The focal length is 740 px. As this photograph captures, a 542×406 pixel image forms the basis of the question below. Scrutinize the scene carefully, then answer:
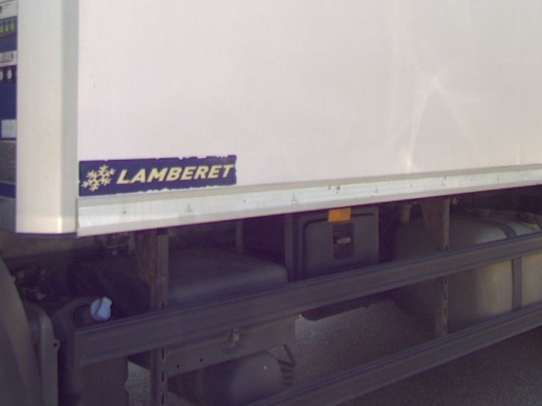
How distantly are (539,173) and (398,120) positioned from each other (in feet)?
3.96

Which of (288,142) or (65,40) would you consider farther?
(288,142)

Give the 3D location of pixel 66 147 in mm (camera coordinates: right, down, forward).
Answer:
(-571, -147, 2036)

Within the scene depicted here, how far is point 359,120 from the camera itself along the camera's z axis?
2.87 metres

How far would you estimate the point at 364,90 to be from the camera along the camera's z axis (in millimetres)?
2877

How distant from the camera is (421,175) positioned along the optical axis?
3089mm

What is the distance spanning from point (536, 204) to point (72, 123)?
13.0ft

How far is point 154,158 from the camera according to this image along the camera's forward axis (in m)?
2.16

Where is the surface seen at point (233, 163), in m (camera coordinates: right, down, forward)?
(-0.12, -0.13, 2.41)

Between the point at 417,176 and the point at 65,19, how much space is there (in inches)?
61.1

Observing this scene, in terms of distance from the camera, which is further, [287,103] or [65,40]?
[287,103]

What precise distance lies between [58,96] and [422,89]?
165cm

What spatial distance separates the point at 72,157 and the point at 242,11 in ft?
2.45

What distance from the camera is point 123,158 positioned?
2085mm

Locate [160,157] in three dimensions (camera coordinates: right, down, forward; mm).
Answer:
(-327, -130, 2179)

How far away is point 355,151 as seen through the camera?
2.82 meters

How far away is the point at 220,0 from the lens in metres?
2.34

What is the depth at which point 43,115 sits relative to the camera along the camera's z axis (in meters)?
2.08

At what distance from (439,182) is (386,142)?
322mm

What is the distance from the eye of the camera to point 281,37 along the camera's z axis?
99.6 inches
